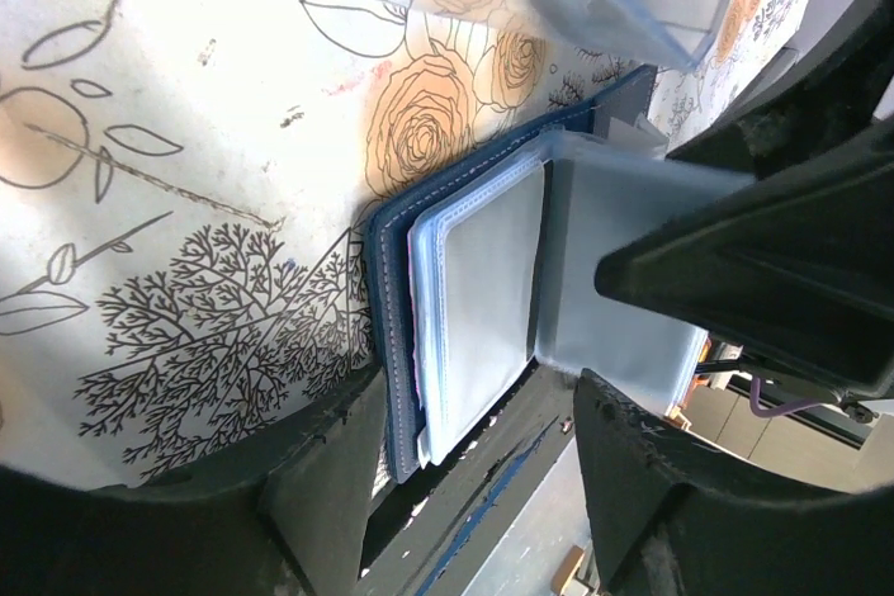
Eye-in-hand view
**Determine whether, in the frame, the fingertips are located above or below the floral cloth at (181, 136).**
below

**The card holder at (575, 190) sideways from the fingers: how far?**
3.2 centimeters right

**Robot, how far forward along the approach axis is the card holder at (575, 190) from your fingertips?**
around 6.0 centimeters

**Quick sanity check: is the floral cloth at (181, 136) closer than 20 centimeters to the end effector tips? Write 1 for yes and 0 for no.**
1

